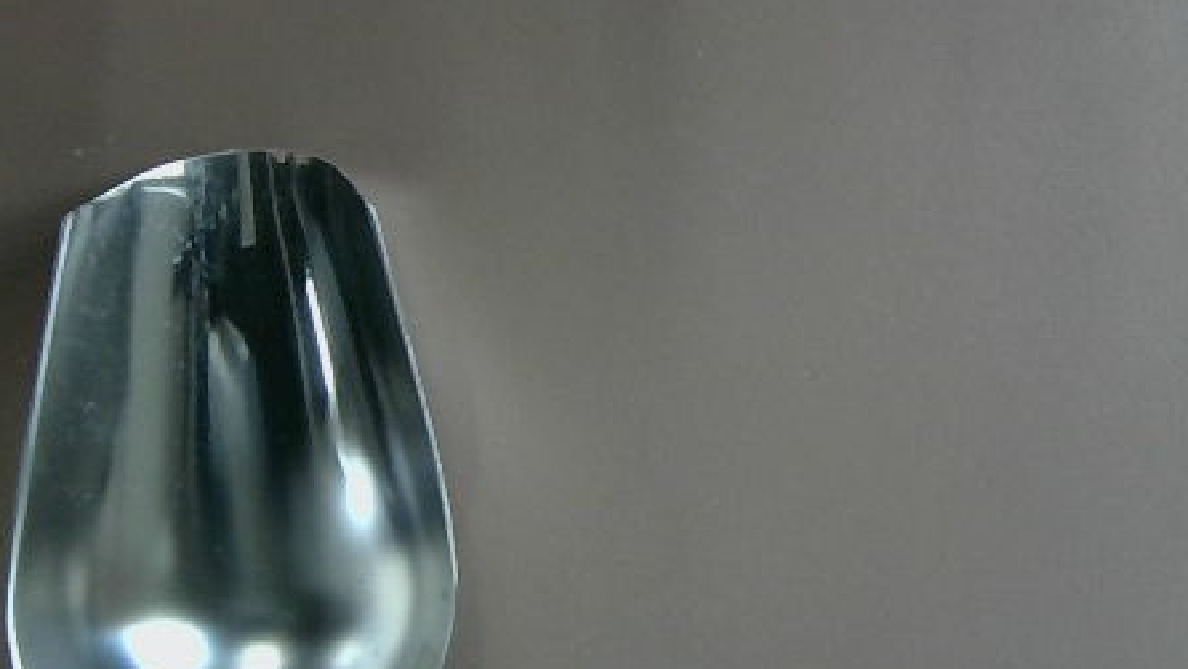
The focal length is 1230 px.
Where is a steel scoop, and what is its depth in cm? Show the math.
Location: (233, 497)
Edges: (18, 492), (451, 528)
Span in pixels = sqrt((451 - 18)**2 + (528 - 492)**2) = 434 px
Real span ~ 9.6 cm
Distance from the camera = focal length * real span / span in pixels = 1230 * 9.6 / 434 = 27.2 cm
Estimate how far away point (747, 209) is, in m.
0.31
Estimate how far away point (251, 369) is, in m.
0.28
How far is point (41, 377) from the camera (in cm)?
27.8
